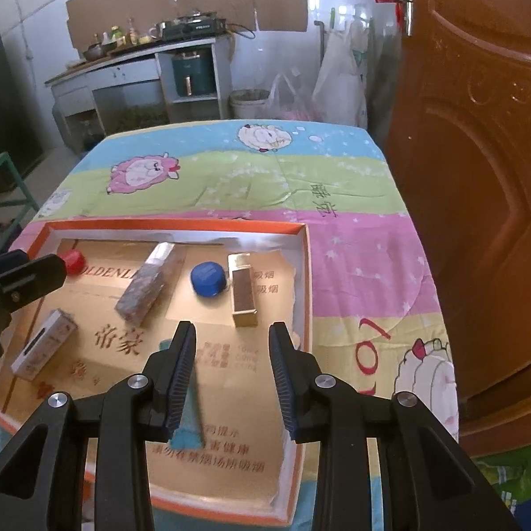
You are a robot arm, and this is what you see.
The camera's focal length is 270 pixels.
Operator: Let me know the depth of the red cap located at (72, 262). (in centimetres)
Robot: It's roughly 25.5 cm from the lens.
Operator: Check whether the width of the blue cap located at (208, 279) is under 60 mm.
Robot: Yep.
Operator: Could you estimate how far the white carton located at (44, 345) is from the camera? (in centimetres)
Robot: It's about 18.8 cm away.
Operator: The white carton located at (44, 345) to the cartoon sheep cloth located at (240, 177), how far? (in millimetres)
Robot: Somewhere around 292 mm.
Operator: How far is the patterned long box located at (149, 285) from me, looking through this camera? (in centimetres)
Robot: It's about 21.6 cm away.
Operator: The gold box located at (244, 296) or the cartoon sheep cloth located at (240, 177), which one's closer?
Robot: Going with the gold box.
